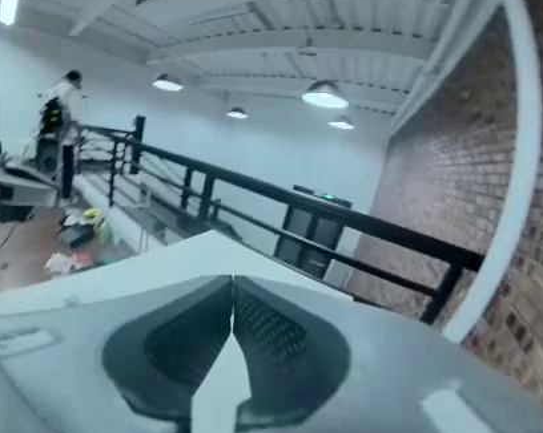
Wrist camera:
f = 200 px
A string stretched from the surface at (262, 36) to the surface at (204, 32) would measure 3.7 ft.
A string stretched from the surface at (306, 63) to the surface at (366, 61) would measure 3.7 ft.
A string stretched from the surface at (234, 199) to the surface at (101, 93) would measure 15.6 ft.
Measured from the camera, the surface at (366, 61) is 8.5 ft away.
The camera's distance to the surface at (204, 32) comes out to 7.8 ft.
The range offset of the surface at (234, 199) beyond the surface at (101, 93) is 11.9 ft.
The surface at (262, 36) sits 7.4 ft from the camera.
